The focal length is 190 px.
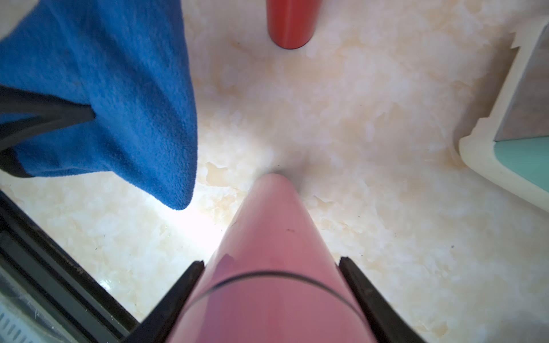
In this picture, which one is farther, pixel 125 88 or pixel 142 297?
pixel 142 297

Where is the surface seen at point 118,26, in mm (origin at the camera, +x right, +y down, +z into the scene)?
(-79, -69, 102)

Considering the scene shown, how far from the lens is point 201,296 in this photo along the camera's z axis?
63 millimetres

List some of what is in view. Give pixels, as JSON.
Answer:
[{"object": "thermos wall", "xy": [267, 237]}]

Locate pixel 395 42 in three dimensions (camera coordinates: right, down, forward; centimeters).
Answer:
(19.0, -17.0, 28.5)

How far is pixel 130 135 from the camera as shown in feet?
0.41

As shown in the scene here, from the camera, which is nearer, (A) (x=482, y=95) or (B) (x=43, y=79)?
(B) (x=43, y=79)

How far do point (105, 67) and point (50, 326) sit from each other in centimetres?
39.6

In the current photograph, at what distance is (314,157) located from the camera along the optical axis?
271 millimetres

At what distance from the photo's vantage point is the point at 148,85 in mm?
114

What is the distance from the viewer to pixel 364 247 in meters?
0.26

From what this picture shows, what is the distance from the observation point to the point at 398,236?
0.26m

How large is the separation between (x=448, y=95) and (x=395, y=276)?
248 millimetres

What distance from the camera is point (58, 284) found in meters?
0.28

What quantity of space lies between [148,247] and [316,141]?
27.1cm

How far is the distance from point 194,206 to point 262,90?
18.2 cm

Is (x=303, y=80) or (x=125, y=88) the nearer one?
(x=125, y=88)

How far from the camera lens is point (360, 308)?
0.245ft
